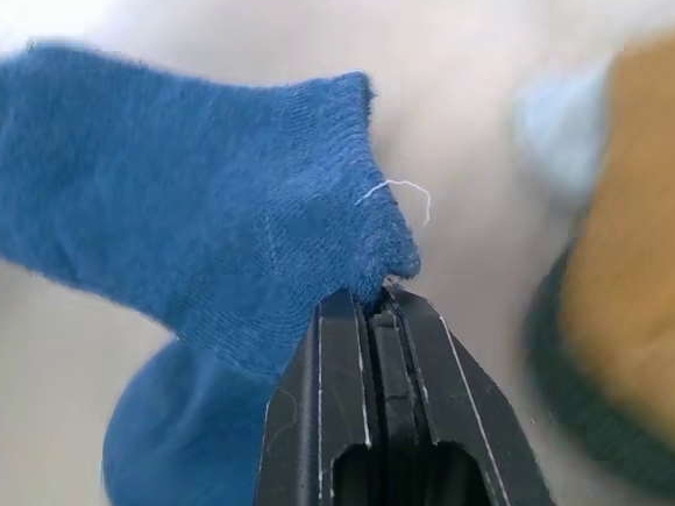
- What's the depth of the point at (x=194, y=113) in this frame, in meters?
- 0.131m
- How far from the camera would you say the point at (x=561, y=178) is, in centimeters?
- 16.2cm
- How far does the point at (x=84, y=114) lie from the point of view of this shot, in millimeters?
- 133mm
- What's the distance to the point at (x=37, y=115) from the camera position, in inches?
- 5.2in
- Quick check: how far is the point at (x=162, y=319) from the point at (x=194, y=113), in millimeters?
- 60mm
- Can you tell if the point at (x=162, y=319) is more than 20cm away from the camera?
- no
